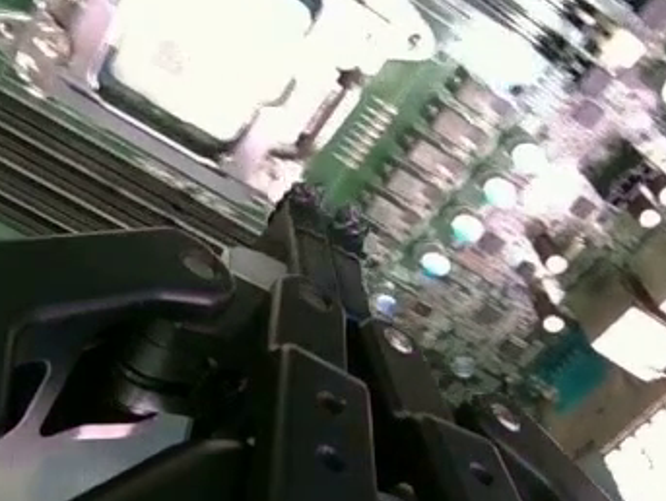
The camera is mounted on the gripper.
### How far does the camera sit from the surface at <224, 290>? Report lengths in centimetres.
~11 centimetres

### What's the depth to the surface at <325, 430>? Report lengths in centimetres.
~9 centimetres

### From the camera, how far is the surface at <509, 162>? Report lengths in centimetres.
~23 centimetres

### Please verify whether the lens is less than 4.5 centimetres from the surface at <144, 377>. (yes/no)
No

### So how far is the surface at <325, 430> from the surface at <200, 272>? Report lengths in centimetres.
~3 centimetres

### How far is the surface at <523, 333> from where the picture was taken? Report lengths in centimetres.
~26 centimetres

